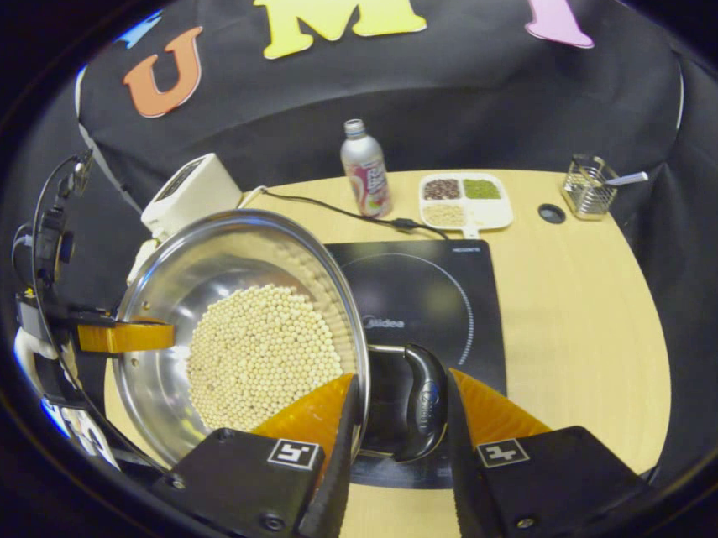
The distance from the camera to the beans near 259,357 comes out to 21.7 centimeters.
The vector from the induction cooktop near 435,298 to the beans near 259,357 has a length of 20.0 centimeters.
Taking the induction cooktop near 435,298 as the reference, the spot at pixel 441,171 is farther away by 23.7 centimeters.
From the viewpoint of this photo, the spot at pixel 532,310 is 29.5 centimeters away.
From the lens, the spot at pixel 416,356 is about 14.2 centimeters away.
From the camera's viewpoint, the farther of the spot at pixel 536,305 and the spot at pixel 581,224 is the spot at pixel 581,224.
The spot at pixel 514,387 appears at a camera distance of 24.4 centimeters.
